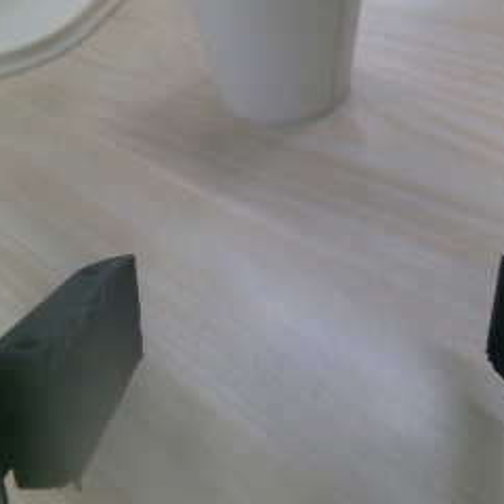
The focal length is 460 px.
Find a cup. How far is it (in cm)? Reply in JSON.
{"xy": [280, 43], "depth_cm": 14.9}
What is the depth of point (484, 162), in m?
0.16
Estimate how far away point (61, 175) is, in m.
0.17
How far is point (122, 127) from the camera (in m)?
0.19
